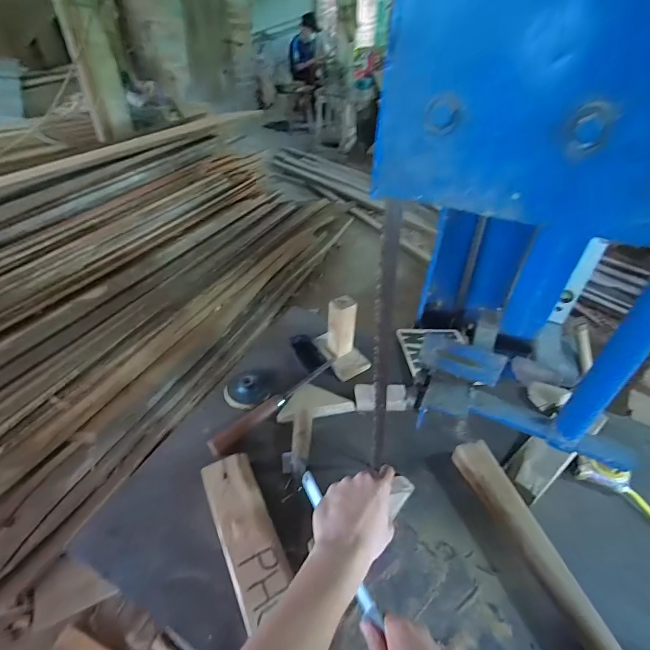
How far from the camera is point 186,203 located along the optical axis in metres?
1.654

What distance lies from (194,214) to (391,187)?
1548 mm

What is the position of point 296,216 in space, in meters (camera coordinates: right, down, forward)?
(-0.163, -0.617, 2.135)

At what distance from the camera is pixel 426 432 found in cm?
71.3

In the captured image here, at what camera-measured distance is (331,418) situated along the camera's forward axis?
0.695 metres

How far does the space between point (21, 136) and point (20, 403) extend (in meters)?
1.534

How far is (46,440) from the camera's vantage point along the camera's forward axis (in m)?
1.176

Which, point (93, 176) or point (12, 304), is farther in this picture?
point (93, 176)

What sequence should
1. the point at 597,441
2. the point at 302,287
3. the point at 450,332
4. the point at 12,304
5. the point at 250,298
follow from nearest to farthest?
the point at 597,441, the point at 450,332, the point at 12,304, the point at 250,298, the point at 302,287

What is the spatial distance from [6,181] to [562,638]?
72.25 inches

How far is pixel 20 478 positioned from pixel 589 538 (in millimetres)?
1439

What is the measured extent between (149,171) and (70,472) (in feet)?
3.972

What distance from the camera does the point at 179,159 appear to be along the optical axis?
67.20 inches

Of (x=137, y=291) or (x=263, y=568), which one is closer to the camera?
(x=263, y=568)

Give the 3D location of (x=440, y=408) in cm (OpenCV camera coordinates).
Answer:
(13.8, 10.0, 44.8)

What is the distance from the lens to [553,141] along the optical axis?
232 mm

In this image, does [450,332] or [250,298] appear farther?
[250,298]

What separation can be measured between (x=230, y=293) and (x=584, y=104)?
1644 millimetres

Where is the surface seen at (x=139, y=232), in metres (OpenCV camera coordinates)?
(-0.733, -0.365, 1.477)

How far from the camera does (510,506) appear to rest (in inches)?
21.78

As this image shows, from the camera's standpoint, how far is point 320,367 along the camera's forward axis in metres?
0.761

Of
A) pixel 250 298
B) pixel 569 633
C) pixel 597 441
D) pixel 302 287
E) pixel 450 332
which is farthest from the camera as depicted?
pixel 302 287

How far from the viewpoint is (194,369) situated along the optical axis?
1544mm
